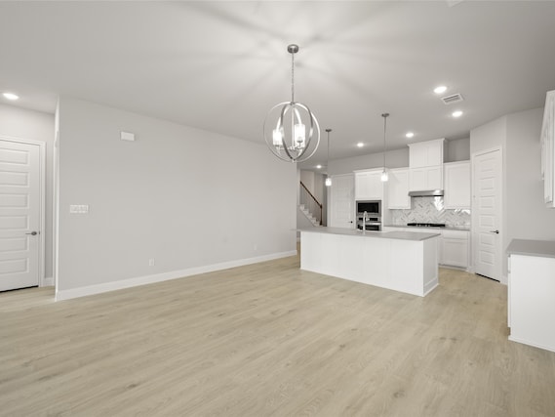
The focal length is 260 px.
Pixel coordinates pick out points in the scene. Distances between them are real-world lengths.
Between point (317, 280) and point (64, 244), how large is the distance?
4.22 meters

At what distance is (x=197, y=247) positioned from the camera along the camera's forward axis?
5.67 metres

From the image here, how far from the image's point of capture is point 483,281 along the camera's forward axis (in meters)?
4.77

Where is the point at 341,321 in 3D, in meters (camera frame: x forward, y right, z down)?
(3.15, 0.80, 1.39)

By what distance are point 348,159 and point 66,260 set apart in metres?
7.68

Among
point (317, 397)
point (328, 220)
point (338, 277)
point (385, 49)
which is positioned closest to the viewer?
point (317, 397)

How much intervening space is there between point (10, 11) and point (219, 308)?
3734 millimetres

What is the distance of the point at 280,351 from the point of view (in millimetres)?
2545

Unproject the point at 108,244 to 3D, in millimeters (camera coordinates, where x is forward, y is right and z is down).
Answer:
(4578, -2869, 620)

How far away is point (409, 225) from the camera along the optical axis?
6.82 m

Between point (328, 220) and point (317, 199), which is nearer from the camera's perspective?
point (328, 220)

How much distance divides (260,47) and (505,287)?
547 cm

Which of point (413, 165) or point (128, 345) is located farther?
point (413, 165)

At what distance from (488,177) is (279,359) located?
5.32 meters

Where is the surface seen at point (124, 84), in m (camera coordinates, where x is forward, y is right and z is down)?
(3.77, -2.15, -1.75)

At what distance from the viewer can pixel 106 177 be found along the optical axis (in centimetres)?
456

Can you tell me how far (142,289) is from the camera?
4.61m

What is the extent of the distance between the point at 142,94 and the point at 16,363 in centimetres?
355

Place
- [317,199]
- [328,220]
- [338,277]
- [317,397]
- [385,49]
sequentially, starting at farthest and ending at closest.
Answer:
[317,199] → [328,220] → [338,277] → [385,49] → [317,397]

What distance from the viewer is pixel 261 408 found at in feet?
5.97

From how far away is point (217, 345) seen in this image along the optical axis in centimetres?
270

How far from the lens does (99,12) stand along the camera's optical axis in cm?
238

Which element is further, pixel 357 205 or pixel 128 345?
pixel 357 205
